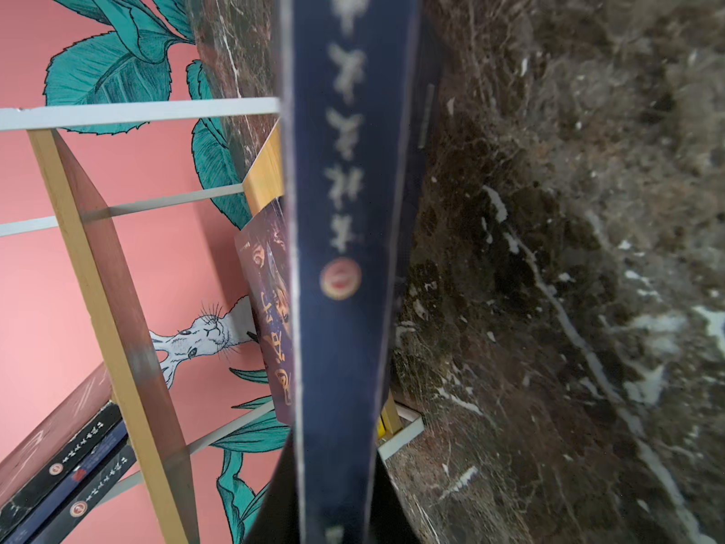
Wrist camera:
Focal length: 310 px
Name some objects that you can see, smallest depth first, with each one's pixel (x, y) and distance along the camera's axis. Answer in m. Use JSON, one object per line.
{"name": "black book", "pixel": [88, 495], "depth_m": 0.186}
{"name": "purple book", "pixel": [261, 245], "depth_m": 0.297}

